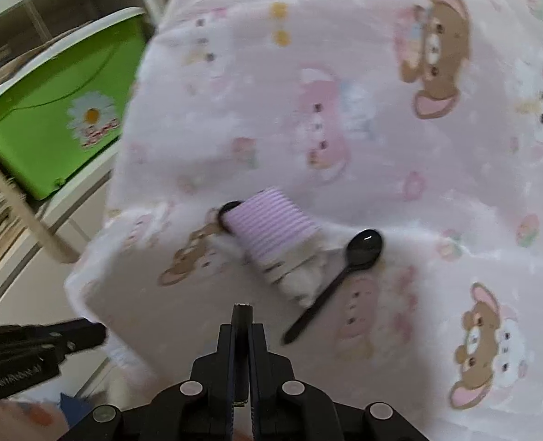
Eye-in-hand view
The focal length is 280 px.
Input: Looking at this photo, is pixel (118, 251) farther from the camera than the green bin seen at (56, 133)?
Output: no
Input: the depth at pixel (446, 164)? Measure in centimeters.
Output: about 17.8 centimeters
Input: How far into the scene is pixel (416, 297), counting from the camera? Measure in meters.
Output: about 0.186 meters
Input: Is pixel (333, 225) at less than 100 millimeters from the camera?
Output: no
